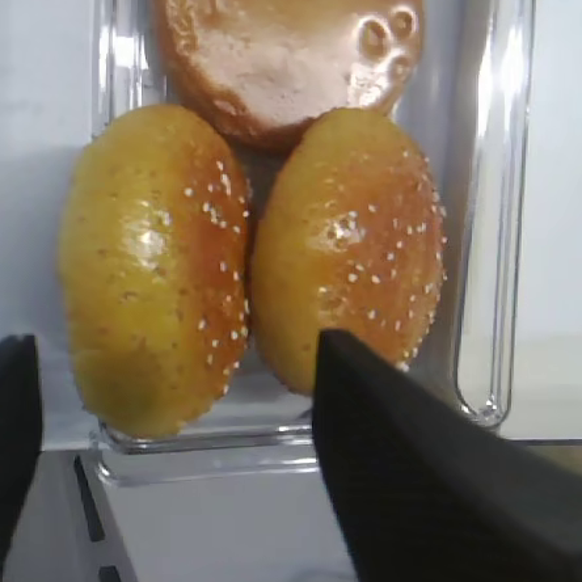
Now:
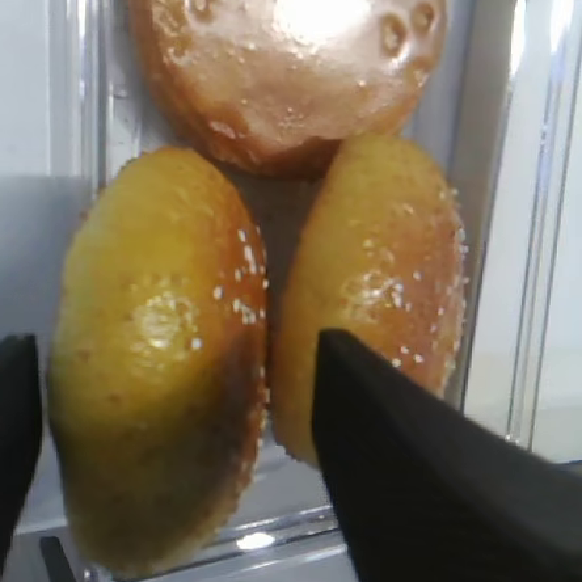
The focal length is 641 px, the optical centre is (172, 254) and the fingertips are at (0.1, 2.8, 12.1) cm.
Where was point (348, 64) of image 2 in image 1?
[335, 59]
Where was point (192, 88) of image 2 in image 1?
[199, 74]
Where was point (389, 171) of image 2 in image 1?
[354, 129]
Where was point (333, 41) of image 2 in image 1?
[322, 40]
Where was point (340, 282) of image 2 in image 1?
[302, 207]
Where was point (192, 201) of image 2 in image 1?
[177, 133]
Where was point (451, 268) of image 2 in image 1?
[414, 214]
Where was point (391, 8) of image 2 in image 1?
[373, 14]
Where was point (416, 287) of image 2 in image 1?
[371, 218]
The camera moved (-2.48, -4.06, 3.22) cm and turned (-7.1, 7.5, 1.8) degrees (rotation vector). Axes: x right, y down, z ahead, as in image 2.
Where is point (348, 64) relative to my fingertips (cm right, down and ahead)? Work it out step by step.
Same point in image 1: (335, 59)
Lens distortion: small
Corrected for the turn = (335, 59) rotated by (7.1, -7.5, -1.8) degrees = (246, -30)
Disparity in x = 246 − 348 = -102 px
Pixels from centre = 246 − 172 = 74 px
Depth = (focal length × move right − pixels from centre × move ahead) / disparity = (641 × (-2.48) − 74 × 3.22) / (-102) = (-1589.68 − 238.28) / (-102) = -1827.96 / (-102) = 17.9 cm
Right of the camera = (x − centre x) × depth / focal length = (348 − 172) × 17.9 / 641 = 4.9 cm
Down from the camera = (y − centre y) × depth / focal length = (64 − 254) × 17.9 / 641 = -5.3 cm
From the fingertips = (right, down, depth) − fingertips = (4.9, -5.3, 17.9) − (0.1, 2.8, 12.1) = (4.8, -8.1, 5.8) cm
Between the fingers? no
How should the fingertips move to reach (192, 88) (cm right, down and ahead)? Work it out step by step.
Same point in image 1: (199, 74)
Lens distortion: small
Corrected for the turn = (199, 74) rotated by (7.1, -7.5, -1.8) degrees = (107, -16)
Disparity in y = -16 − 88 = -104 px
Pixels from centre = -16 − 254 = -270 px
Depth = (focal length × move down − pixels from centre × move ahead) / disparity = (641 × (-4.06) − (-270) × 3.22) / (-104) = (-2602.46 − (-869.4)) / (-104) = -1733.06 / (-104) = 16.7 cm
Right of the camera = (x − centre x) × depth / focal length = (192 − 172) × 16.7 / 641 = 0.5 cm
Down from the camera = (y − centre y) × depth / focal length = (88 − 254) × 16.7 / 641 = -4.3 cm
From the fingertips = (right, down, depth) − fingertips = (0.5, -4.3, 16.7) − (0.1, 2.8, 12.1) = (0.4, -7.1, 4.6) cm
Between the fingers? no
